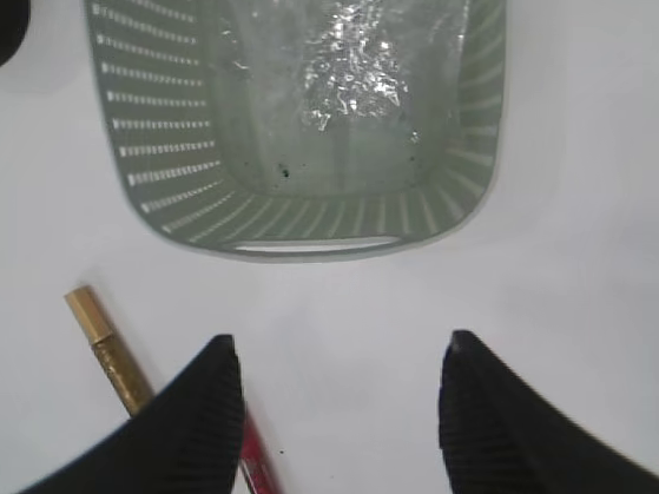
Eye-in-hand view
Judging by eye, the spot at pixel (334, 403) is 33 cm from the camera.
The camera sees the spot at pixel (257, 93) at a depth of 30 cm.
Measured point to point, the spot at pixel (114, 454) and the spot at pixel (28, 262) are 31 cm apart.
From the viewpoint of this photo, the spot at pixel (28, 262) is 34 cm away.
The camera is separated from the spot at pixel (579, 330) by 30 cm.
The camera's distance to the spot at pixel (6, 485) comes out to 37 cm.
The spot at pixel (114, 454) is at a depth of 8 cm.
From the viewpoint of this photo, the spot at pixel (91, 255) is 34 cm away.
